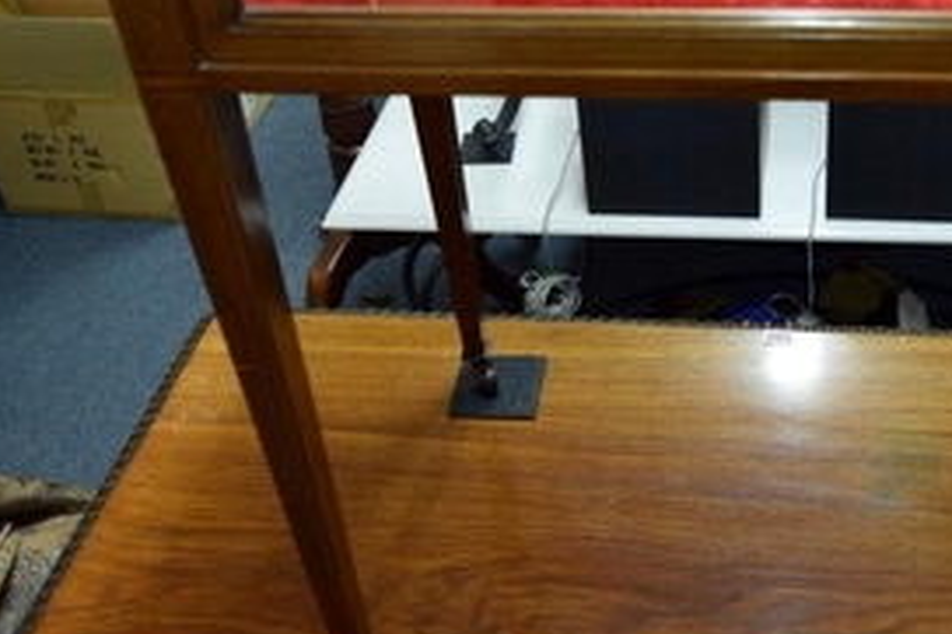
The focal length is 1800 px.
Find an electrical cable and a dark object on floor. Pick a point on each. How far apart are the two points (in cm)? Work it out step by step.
Electrical cable: at (558, 281), depth ~ 168.1 cm
Dark object on floor: at (918, 162), depth ~ 151.0 cm
Offset across the image ~ 33.3 cm
Depth offset = 168.1 - 151.0 = 17.1 cm
Distance = sqrt(offset across the image**2 + depth offset**2) = sqrt(33.3**2 + 17.1**2) = 37.4 cm
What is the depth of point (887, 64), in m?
0.904
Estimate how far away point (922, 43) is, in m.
0.899
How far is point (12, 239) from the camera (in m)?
1.901
